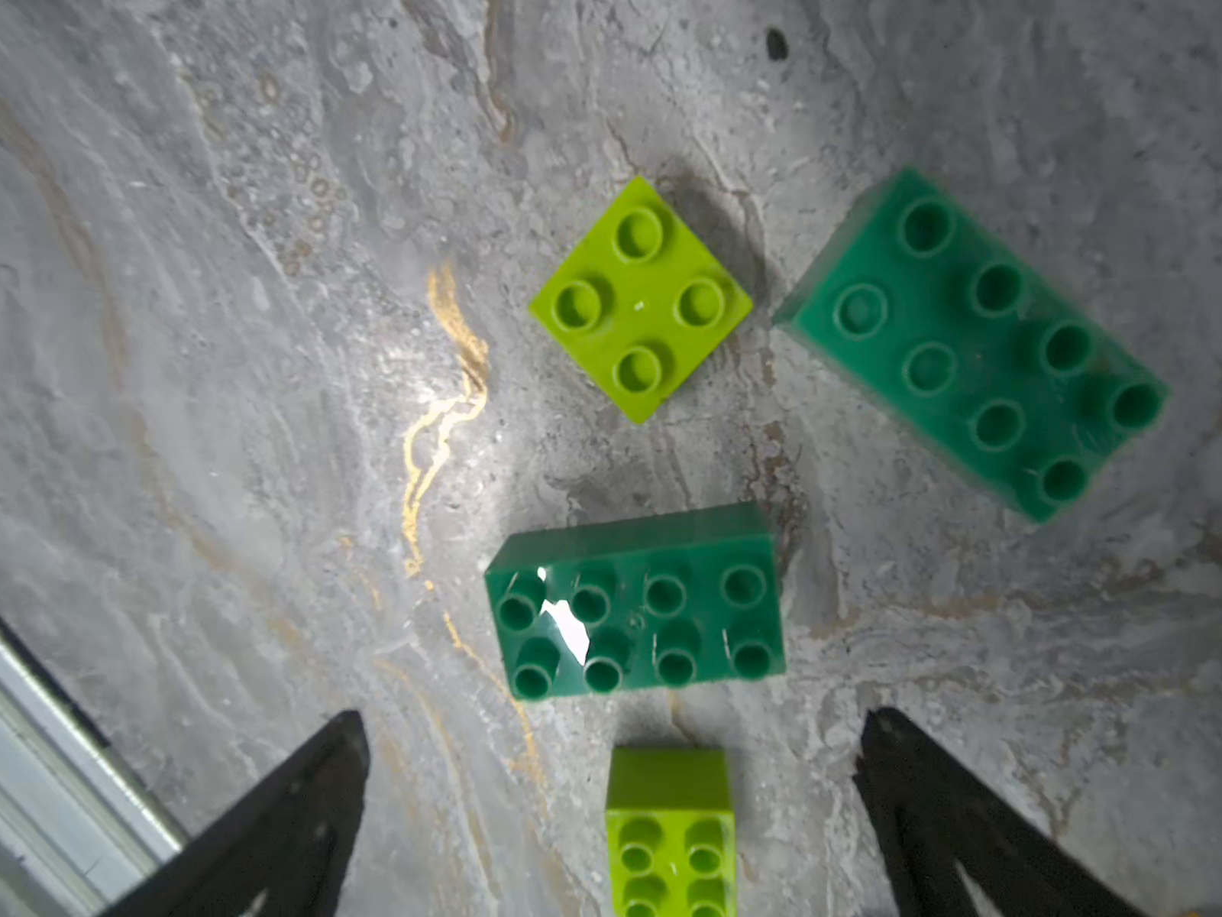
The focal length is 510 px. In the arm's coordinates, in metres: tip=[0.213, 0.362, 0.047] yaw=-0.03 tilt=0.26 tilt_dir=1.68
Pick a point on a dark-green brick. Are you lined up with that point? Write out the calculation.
Dark-green brick: at (637, 603)
Where the gripper would land: (628, 687)
Gap right in the image ≈ 0.001 m
Gap up in the image ≈ 0.017 m
Image right, in the arm's axes = (cos(yaw), sin(yaw)) = (cos(-0.03), sin(-0.03)) = (1.000, -0.030)
Image up, in the arm's axes = (-sin(yaw), cos(yaw)) = (0.030, 1.000)
Move = gap right × image right + gap up × image up = 0.001 × (1.000, -0.030) + 0.017 × (0.030, 1.000) = (0.002, 0.017) m
Target = tip + move = (0.213, 0.362) + (0.002, 0.017) = (0.215, 0.379) m
Length of the move = √(0.002² + 0.017²) = 0.017 m
Lined up (within 0.02 m)? 0.017 < 0.02, so yes
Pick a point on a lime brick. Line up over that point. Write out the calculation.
Lime brick: at (669, 826)
Where the gripper would land: (628, 687)
Gap right in the image ≈ 0.010 m
Gap up in the image ≈ -0.039 m
Image right, in the arm's axes = (cos(yaw), sin(yaw)) = (cos(-0.03), sin(-0.03)) = (1.000, -0.030)
Image up, in the arm's axes = (-sin(yaw), cos(yaw)) = (0.030, 1.000)
Move = gap right × image right + gap up × image up = 0.010 × (1.000, -0.030) + (-0.039) × (0.030, 1.000) = (0.009, -0.039) m
Target = tip + move = (0.213, 0.362) + (0.009, -0.039) = (0.222, 0.323) m
Length of the move = √(0.009² + (-0.039)²) = 0.040 m
Already lined up (within 0.02 m)? 0.040 ≥ 0.02, so no
